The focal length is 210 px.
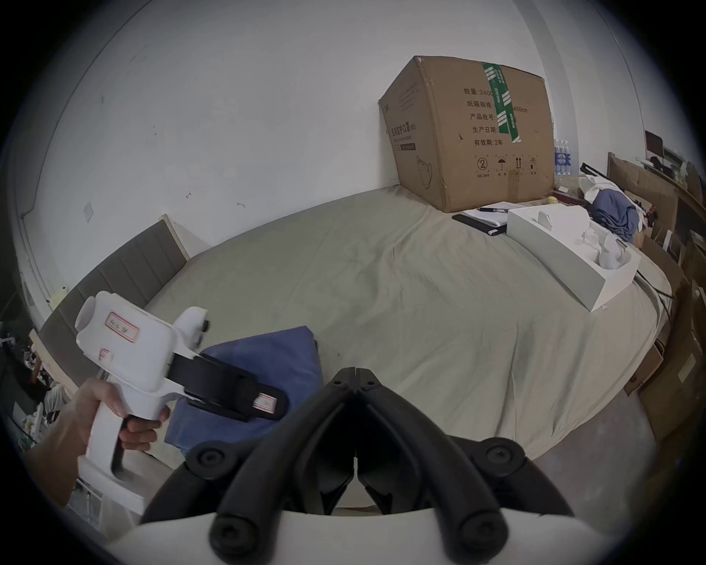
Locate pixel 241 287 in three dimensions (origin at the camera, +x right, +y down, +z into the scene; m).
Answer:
(-0.305, 0.011, 0.523)

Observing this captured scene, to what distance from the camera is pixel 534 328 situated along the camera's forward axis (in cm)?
20.8

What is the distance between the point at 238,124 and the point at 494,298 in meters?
1.343

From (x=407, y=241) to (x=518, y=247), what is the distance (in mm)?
256

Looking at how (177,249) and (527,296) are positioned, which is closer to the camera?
(527,296)

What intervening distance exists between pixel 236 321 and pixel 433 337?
383mm

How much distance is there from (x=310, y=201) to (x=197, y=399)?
114.3cm

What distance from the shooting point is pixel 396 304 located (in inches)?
12.87

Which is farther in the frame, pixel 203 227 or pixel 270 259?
pixel 203 227

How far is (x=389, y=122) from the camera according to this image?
814 mm

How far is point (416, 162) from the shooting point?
69.8 centimetres

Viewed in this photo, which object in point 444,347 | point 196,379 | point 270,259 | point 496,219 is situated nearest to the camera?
point 196,379

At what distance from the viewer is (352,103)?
2.716 ft

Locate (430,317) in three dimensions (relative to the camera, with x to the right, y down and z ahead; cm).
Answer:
(11.2, 5.0, 28.4)

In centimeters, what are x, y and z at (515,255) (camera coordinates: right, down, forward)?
(32.4, -5.5, 33.2)

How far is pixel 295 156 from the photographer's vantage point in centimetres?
97.0

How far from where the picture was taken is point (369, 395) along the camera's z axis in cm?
7.4

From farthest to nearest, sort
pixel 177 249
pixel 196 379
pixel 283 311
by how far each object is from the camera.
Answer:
pixel 177 249 → pixel 283 311 → pixel 196 379

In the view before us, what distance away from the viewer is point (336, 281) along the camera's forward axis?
16.68 inches

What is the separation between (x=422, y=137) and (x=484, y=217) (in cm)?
33.2

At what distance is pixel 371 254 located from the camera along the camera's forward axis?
0.474 metres

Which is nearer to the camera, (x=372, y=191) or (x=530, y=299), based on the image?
(x=530, y=299)

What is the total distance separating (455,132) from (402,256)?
0.415 m
